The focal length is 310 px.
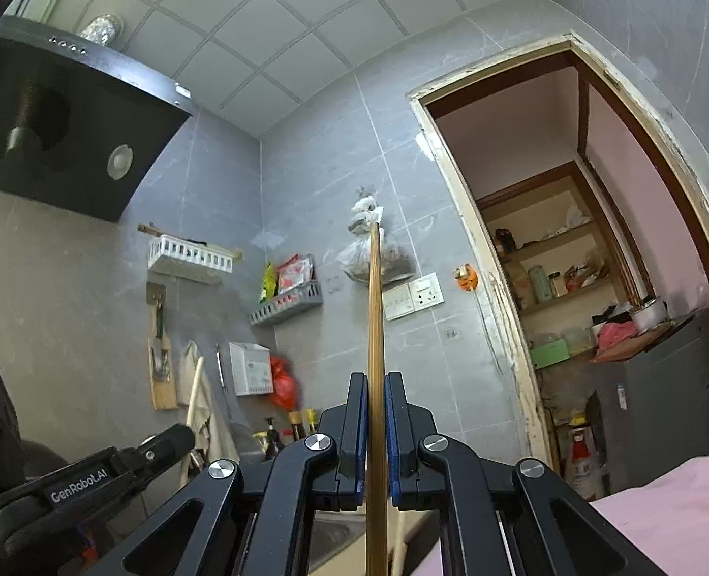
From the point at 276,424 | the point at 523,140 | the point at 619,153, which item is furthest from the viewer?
the point at 523,140

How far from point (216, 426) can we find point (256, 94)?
1352 mm

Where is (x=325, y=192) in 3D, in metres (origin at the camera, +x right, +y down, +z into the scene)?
(-0.108, -0.349, 1.109)

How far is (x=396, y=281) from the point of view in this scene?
87.6 centimetres

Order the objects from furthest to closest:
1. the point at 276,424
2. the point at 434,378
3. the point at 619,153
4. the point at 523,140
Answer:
the point at 523,140, the point at 619,153, the point at 276,424, the point at 434,378

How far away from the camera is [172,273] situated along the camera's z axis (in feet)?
2.670

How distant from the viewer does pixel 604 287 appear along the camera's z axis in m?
1.548

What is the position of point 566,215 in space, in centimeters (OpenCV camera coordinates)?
(144.8, -52.1, 175.3)

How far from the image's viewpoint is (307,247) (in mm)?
1105

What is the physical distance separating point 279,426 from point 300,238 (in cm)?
66.0

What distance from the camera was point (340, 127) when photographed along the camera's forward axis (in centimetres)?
114.6

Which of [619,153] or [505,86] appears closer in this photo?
[505,86]

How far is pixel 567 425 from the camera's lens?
1.426 meters

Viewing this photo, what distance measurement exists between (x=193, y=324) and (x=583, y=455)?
1862 mm

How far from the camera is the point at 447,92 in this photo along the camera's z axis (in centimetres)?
95.6

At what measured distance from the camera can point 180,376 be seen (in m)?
0.740

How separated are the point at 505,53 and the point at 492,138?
1052 millimetres

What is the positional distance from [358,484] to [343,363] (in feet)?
2.918

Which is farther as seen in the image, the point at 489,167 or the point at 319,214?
the point at 489,167

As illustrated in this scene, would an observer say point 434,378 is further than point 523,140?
No

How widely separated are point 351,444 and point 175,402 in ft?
2.680

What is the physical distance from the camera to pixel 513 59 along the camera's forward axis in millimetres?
799

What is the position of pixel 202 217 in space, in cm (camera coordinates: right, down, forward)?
(-54.6, -25.5, 100.9)
